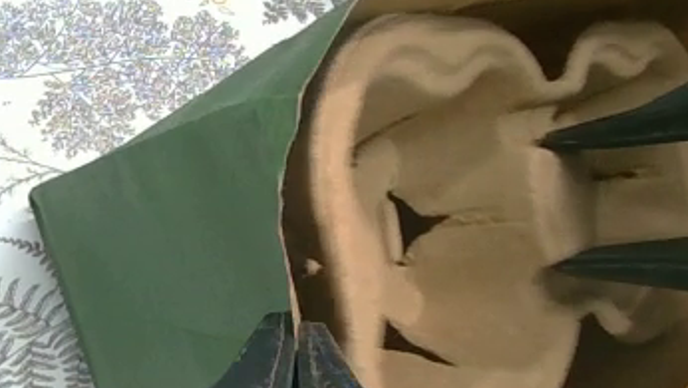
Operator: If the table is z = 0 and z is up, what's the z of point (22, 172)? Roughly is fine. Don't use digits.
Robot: Zero centimetres.
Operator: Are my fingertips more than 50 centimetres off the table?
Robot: No.
